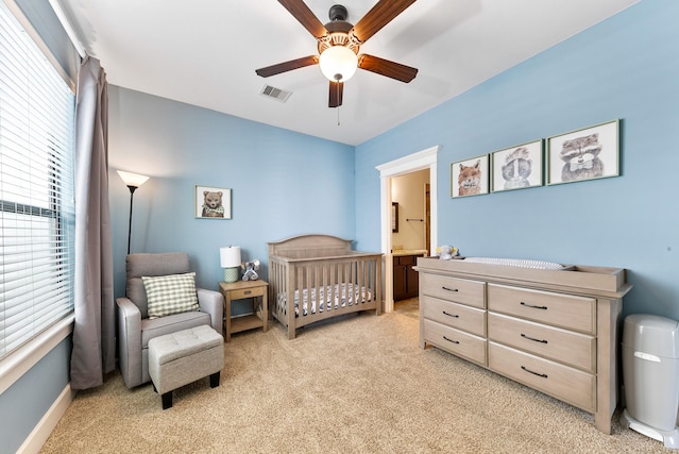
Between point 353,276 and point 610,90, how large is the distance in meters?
2.96

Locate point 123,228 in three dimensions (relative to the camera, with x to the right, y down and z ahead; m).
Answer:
(-2.30, 0.01, 2.68)

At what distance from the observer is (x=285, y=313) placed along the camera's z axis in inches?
117

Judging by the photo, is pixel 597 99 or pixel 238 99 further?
pixel 238 99

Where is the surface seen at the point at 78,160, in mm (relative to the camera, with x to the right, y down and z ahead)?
(-1894, -485, 1822)

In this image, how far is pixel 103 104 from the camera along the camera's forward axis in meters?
2.13

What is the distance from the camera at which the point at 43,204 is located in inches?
62.8

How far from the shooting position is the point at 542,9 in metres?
1.76

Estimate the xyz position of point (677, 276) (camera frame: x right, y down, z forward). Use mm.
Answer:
(2154, 318, 1611)

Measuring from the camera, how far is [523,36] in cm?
202

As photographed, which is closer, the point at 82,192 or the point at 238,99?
the point at 82,192

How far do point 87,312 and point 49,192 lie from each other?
864 mm

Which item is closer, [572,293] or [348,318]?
[572,293]

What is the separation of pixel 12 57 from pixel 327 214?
3.32 m

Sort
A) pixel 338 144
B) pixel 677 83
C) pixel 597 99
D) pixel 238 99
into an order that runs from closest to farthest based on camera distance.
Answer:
pixel 677 83 → pixel 597 99 → pixel 238 99 → pixel 338 144

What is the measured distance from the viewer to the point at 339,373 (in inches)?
84.6

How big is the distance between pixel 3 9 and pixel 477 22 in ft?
9.06

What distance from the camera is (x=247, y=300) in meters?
3.37

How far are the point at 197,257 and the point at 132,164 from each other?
123 centimetres

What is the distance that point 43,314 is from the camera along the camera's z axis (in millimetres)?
1545

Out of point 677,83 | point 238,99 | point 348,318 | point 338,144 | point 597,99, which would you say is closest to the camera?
point 677,83

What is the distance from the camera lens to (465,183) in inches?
110

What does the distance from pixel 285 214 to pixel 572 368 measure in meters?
3.33
